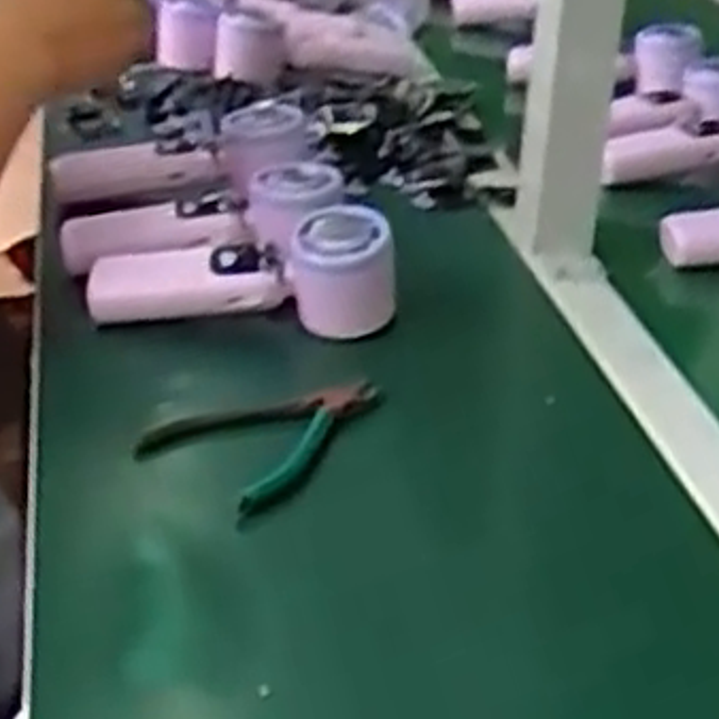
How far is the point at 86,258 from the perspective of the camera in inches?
32.86

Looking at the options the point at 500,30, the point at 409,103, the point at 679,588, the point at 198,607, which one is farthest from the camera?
the point at 500,30

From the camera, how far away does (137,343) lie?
78.6 centimetres

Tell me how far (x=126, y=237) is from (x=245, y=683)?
0.377 meters

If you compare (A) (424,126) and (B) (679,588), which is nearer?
(B) (679,588)

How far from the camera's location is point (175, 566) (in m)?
0.599

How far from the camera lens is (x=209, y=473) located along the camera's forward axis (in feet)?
2.167

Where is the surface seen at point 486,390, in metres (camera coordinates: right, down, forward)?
(0.066, 0.016, 0.725)

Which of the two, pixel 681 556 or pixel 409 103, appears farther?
pixel 409 103

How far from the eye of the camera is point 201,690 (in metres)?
0.525

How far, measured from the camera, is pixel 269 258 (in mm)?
771

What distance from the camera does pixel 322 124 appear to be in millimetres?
1055

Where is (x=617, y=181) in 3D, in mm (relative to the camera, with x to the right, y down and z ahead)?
(191, -131, 1020)

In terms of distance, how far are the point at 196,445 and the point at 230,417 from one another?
0.029 meters

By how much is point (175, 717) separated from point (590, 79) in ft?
1.549

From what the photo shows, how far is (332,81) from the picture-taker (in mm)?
1151

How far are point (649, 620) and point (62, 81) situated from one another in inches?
16.97

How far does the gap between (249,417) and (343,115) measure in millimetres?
423

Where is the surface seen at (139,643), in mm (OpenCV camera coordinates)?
(-86, 111, 552)

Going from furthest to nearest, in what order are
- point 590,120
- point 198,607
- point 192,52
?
1. point 192,52
2. point 590,120
3. point 198,607

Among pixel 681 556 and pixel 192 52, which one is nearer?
pixel 681 556

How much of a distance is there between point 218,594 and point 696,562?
0.232 m

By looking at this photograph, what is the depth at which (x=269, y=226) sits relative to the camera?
2.836 ft
